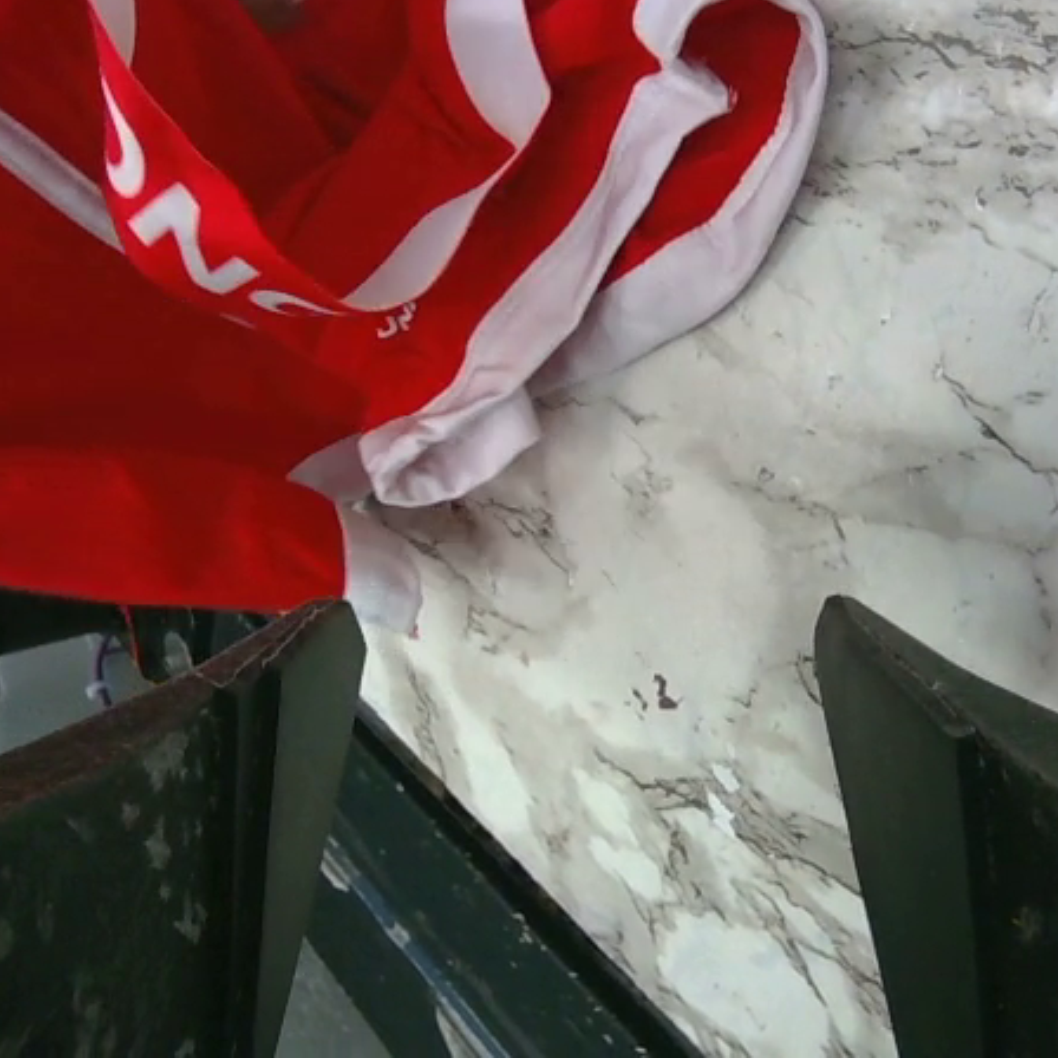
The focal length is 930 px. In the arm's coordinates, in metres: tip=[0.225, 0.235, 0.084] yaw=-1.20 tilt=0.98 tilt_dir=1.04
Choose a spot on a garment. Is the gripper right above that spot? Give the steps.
Garment: pixel (216, 279)
Where the gripper would land: (822, 547)
Error right in the image ≈ -0.073 m
Error up in the image ≈ 0.057 m
Image right, in the arm's axes = (cos(yaw), sin(yaw)) = (cos(-1.20), sin(-1.20)) = (0.362, -0.932)
Image up, in the arm's axes = (-sin(yaw), cos(yaw)) = (0.932, 0.362)
Move = error right × image right + error up × image up = -0.073 × (0.362, -0.932) + 0.057 × (0.932, 0.362) = (0.027, 0.089) m
Target = tip + move = (0.225, 0.235) + (0.027, 0.089) = (0.252, 0.324) m
Length of the move = √(0.027² + 0.089²) = 0.093 m
Lined up (within 0.02 m)? 0.093 ≥ 0.02, so no
